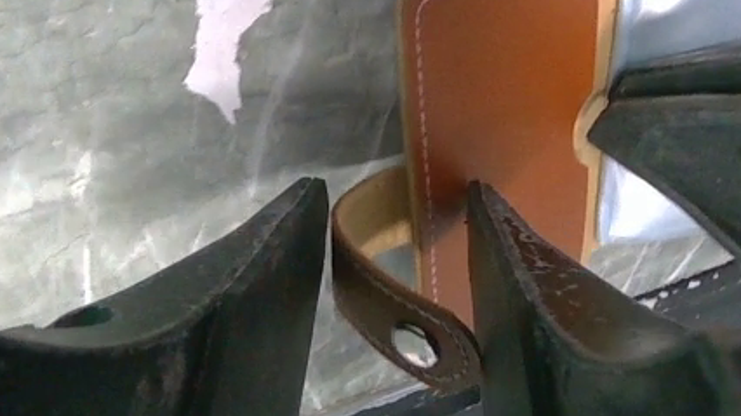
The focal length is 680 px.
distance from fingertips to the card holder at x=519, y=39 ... 42 mm
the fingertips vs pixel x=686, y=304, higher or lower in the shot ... higher
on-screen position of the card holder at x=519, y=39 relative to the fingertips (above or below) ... above
